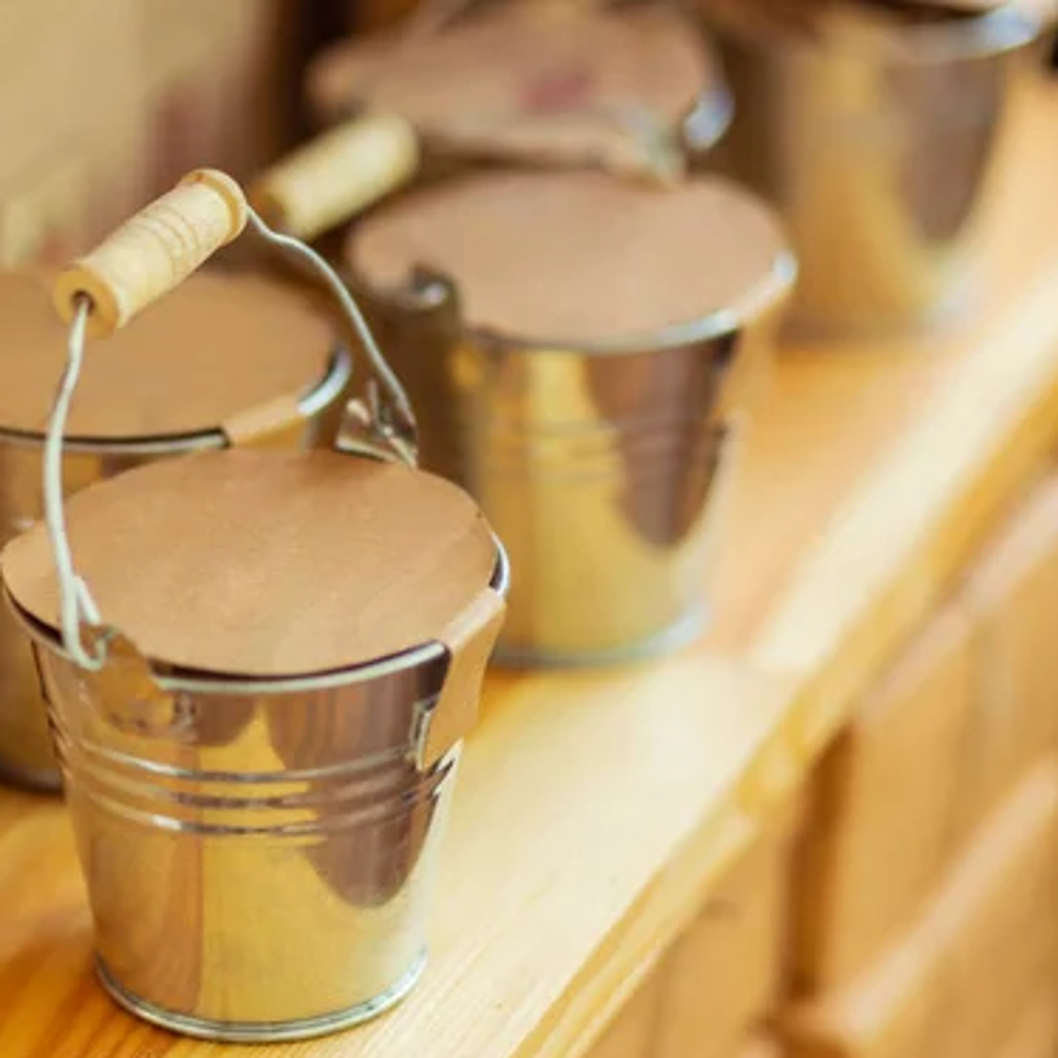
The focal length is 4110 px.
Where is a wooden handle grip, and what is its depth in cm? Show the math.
Pixel: (154, 250)
Edges: (63, 318), (239, 188)
Size in pixels = √((239 - 63)² + (318 - 188)²) = 219 px
True size ≈ 3.3 cm
Distance = focal length · true size / size in pixels = 4110 · 3.3 / 219 = 61.9 cm
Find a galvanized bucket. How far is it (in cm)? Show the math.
Pixel: (267, 745)
Edges: (216, 176), (267, 1033)
Size in pixels = √((267 - 216)² + (1033 - 176)²) = 859 px
True size ≈ 13.2 cm
Distance = focal length · true size / size in pixels = 4110 · 13.2 / 859 = 63.2 cm
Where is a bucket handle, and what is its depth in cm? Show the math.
Pixel: (134, 289)
Edges: (60, 640), (253, 210)
Size in pixels = √((253 - 60)² + (640 - 210)²) = 471 px
True size ≈ 7.1 cm
Distance = focal length · true size / size in pixels = 4110 · 7.1 / 471 = 62.0 cm
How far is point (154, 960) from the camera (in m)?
0.65
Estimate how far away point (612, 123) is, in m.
0.81
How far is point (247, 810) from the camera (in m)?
0.62
